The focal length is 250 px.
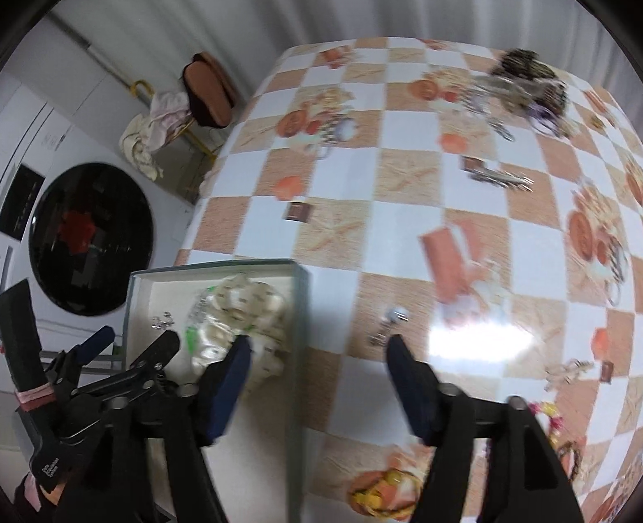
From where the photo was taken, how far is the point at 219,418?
0.068m

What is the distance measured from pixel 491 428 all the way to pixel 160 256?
1.032 metres

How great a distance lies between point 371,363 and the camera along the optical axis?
0.573 ft

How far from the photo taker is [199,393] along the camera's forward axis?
71 millimetres

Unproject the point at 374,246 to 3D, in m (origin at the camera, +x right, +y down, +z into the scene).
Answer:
(0.043, -0.013, 0.203)

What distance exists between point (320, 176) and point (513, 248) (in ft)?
0.623

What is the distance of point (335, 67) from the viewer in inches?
12.17

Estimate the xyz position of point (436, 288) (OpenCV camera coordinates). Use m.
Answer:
(0.087, 0.019, 0.178)

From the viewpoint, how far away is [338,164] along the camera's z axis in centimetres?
24.0

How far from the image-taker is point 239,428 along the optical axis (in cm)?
17.8

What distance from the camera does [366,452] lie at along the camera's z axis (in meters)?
0.151

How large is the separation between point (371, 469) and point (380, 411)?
0.174ft

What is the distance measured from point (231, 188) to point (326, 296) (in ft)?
0.558

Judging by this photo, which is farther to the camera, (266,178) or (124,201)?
(124,201)

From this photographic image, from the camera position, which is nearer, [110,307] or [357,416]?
[357,416]

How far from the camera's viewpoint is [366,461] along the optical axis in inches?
5.84

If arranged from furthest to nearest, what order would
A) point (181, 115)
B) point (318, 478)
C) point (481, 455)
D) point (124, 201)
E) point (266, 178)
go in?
point (124, 201) > point (181, 115) > point (266, 178) > point (318, 478) > point (481, 455)

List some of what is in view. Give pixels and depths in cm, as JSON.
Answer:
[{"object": "hair slide", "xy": [501, 178], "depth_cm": 18.7}, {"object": "cream polka-dot scrunchie", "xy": [241, 319], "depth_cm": 16.8}, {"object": "small silver earring", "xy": [387, 324], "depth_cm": 18.1}]
